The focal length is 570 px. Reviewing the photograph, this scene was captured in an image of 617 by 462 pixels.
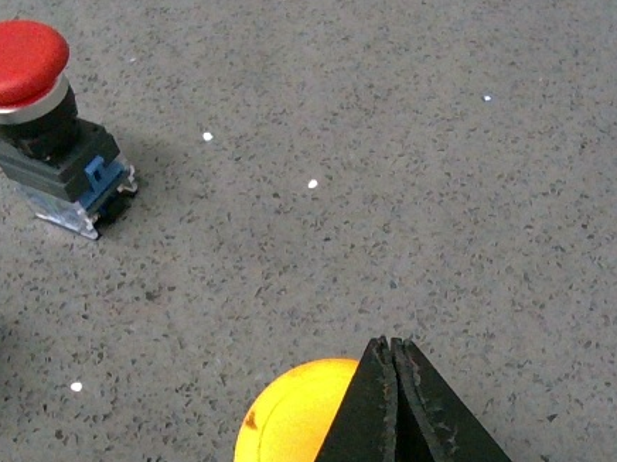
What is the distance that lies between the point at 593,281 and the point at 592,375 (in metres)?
0.04

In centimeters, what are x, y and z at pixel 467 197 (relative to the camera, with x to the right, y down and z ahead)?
(6.5, -1.4, 22.8)

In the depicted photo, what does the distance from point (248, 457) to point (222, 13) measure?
26.1cm

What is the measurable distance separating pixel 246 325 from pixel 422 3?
20.8 cm

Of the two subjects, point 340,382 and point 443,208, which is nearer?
point 340,382

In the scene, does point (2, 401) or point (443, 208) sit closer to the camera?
point (2, 401)

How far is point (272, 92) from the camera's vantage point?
26.8 centimetres

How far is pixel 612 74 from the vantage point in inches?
10.54

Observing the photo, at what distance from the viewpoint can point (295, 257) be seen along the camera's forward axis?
0.21 m

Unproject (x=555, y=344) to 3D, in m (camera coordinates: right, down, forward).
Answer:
(0.085, 0.039, 0.190)

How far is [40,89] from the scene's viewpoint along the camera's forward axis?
17.3cm

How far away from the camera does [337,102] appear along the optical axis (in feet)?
0.86

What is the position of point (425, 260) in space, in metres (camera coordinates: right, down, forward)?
(0.044, 0.011, 0.211)

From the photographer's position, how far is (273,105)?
10.34 inches

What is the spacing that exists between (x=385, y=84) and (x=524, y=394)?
0.510 feet

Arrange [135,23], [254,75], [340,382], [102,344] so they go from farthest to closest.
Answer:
[135,23] > [254,75] > [102,344] > [340,382]

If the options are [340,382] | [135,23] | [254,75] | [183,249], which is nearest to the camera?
[340,382]

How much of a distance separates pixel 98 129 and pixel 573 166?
19.2 centimetres

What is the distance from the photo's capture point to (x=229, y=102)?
26.5cm

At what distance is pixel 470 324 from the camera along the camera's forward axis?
19.5 cm

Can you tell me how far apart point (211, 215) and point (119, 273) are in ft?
0.14

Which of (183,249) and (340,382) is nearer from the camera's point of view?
(340,382)

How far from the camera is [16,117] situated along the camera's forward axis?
0.18 metres
